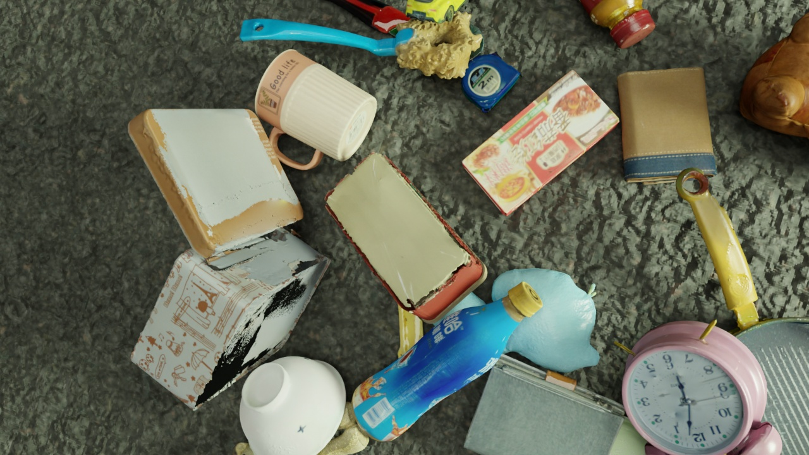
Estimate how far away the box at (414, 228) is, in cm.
58.0
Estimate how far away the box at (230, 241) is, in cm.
55.5
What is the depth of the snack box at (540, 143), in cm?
61.6
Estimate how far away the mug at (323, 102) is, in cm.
63.2
